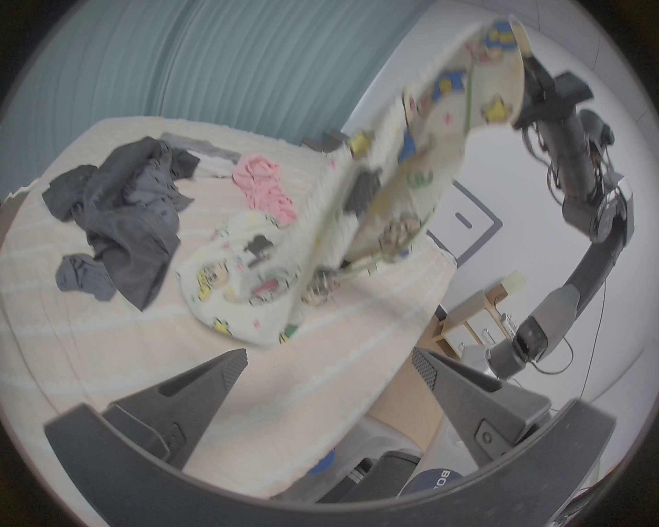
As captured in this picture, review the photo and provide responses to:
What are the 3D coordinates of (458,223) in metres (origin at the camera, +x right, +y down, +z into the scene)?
(0.938, -0.288, 1.088)

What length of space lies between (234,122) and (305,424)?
1678mm

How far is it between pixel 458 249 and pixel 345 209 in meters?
1.364

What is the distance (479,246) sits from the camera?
100.4cm

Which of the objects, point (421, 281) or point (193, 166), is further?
point (421, 281)

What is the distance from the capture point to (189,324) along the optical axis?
0.182 m

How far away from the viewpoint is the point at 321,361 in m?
0.238

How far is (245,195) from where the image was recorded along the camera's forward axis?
0.437 metres

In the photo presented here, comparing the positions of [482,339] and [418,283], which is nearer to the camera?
[418,283]

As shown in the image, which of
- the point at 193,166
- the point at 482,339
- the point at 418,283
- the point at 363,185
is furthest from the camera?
the point at 482,339

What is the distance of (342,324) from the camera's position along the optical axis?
0.997 feet

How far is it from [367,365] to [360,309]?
0.371 ft

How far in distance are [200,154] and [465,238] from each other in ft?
4.895

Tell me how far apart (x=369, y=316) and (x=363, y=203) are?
0.287 m

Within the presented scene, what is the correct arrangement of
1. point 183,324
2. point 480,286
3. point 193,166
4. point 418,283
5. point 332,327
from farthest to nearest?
point 480,286
point 418,283
point 193,166
point 332,327
point 183,324

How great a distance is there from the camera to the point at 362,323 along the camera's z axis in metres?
0.330

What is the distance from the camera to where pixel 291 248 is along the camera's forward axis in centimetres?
13.5

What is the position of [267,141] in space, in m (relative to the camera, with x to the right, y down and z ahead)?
(-0.385, -0.770, 0.956)

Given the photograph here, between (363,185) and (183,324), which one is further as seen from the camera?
(183,324)

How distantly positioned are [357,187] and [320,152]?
5.575 ft

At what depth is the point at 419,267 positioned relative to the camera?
680 millimetres

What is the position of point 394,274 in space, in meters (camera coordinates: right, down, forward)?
(0.205, 0.036, 0.529)

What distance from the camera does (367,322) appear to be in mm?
338
